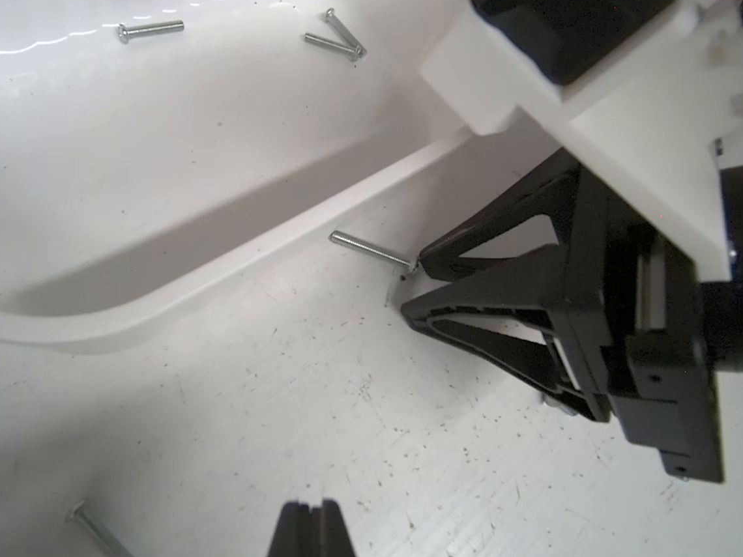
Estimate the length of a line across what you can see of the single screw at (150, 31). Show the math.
Physical size ≈ 3.1 cm
Opposite edges: (117, 33), (182, 30)
Size in the image = √((182 − 117)² + (33 − 30)²) = 65 px
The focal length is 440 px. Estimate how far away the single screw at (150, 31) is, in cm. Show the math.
Depth = focal length × physical size / size in the image = 440 × 3.1 / 65 = 21.0 cm
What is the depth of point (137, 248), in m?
0.181
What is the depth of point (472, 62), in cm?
10.4
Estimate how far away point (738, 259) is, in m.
0.110
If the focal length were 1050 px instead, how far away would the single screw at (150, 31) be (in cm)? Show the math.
Depth = focal length × physical size / size in the image = 1050 × 3.1 / 65 = 50.1 cm
